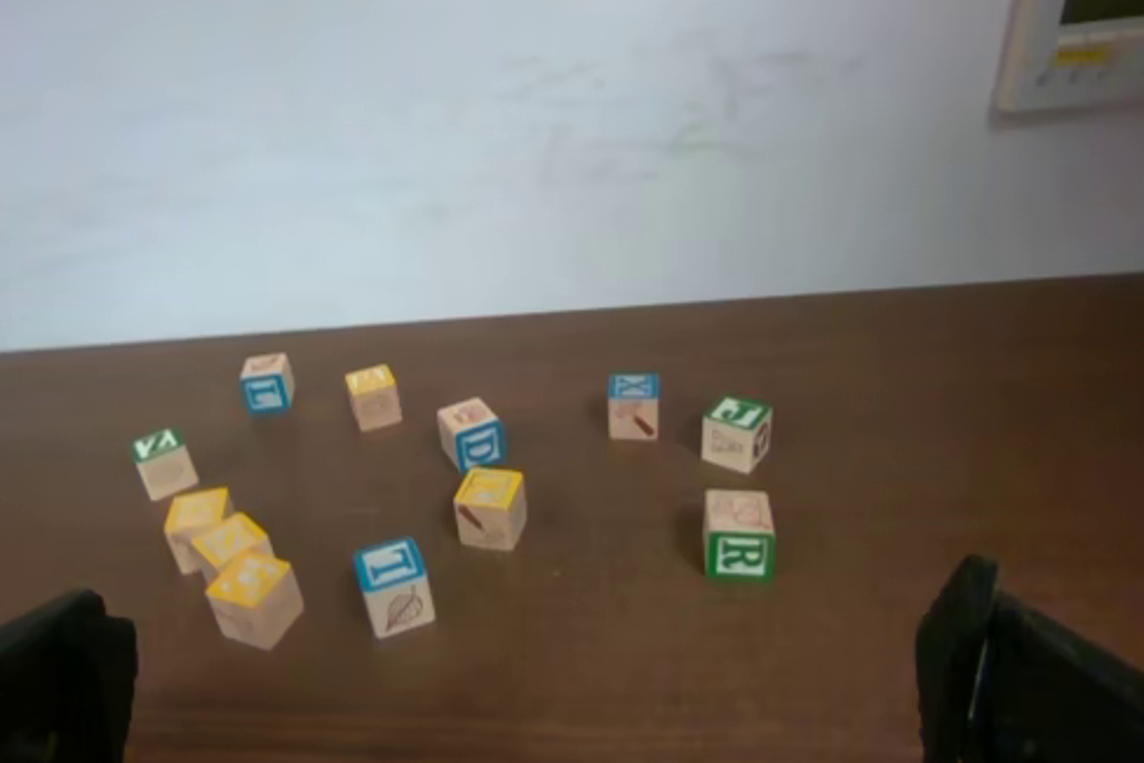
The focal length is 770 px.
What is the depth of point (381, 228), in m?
0.632
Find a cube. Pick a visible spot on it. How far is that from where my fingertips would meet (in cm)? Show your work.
Where the fingertips would meet: at (484, 639), depth ≈ 9.5 cm
Cube: at (391, 569), depth ≈ 36.5 cm
Ahead = object depth − fingertip depth = 36.5 − 9.5 = 27.0 cm
Right of the fingertips ≈ -4.5 cm
Down from the fingertips ≈ 6.6 cm
Straight-line distance = √(ahead² + right² + down²) = √(27.0² + (-4.5)² + 6.6²) = 28.2 cm
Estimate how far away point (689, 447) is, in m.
0.474
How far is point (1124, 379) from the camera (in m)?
0.490
